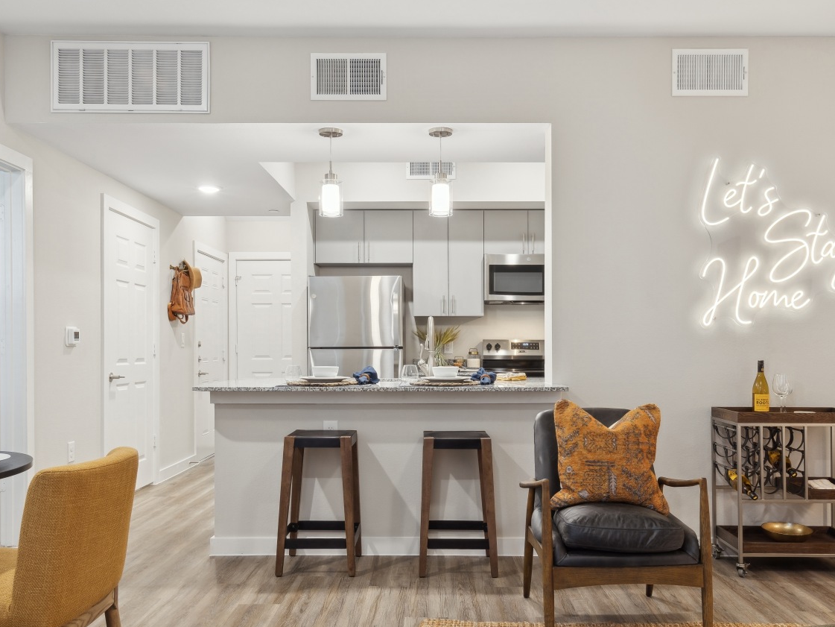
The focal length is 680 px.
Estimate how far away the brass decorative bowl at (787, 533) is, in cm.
349.8
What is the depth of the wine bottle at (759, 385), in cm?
353.1
